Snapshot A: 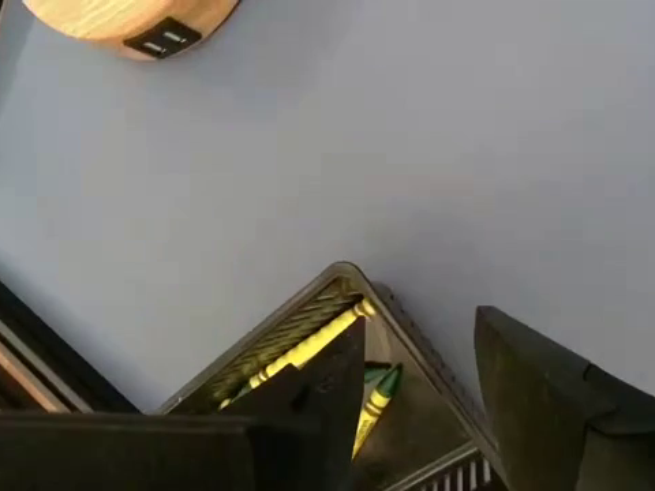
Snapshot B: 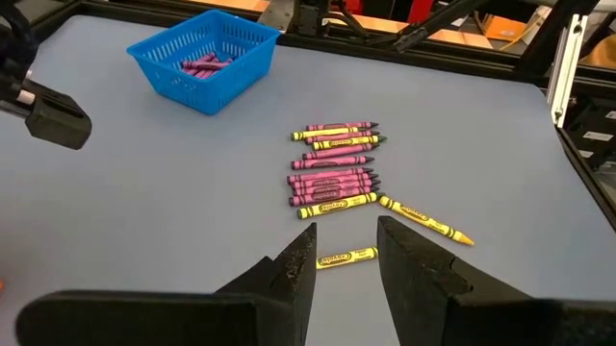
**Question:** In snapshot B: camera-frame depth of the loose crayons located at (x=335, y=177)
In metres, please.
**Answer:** Approximately 0.312 meters

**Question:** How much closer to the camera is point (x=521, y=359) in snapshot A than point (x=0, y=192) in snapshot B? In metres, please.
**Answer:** 0.195 meters

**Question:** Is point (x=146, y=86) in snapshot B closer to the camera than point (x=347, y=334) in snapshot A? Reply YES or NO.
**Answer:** NO

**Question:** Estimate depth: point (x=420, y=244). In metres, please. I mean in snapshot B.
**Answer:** Approximately 0.079 meters

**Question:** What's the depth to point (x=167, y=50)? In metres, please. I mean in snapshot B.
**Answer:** Approximately 0.382 meters

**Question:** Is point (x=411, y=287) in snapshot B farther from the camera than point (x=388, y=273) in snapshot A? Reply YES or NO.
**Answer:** NO

